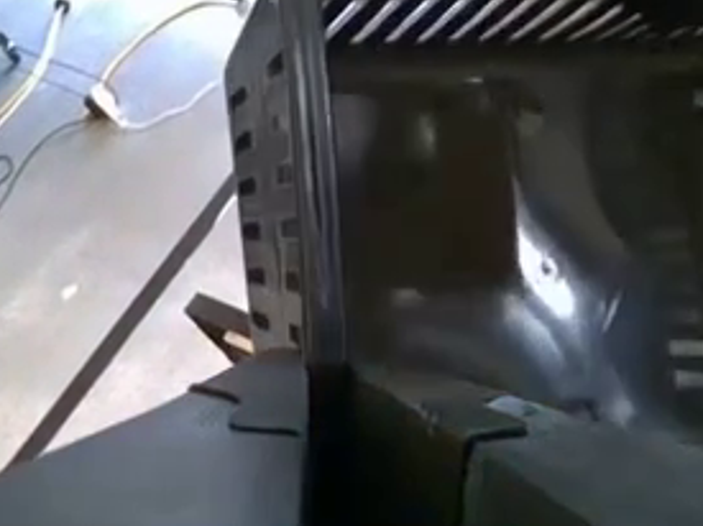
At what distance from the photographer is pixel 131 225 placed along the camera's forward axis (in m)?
2.414

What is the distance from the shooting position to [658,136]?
0.910ft

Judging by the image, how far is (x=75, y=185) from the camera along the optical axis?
2.694 meters

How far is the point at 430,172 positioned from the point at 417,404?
17.2 cm

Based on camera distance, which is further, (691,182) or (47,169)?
(47,169)

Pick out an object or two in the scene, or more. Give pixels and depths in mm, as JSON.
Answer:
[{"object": "black basket", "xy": [573, 195], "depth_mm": 264}]

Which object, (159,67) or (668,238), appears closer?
(668,238)

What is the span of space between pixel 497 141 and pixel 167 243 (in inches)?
83.23

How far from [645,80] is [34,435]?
1982 millimetres

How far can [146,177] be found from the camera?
255.1cm

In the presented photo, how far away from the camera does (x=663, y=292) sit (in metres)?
0.272

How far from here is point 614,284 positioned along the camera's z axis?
26.6 cm

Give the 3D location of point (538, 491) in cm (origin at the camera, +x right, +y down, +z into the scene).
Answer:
(1.1, 1.4, 5.4)

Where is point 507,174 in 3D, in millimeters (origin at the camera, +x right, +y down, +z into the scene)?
(46, -27, 256)

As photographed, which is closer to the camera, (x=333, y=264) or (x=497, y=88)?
(x=333, y=264)

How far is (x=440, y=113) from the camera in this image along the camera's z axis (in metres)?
0.249

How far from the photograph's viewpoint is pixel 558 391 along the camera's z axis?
24.9 cm

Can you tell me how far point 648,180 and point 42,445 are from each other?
6.383 ft
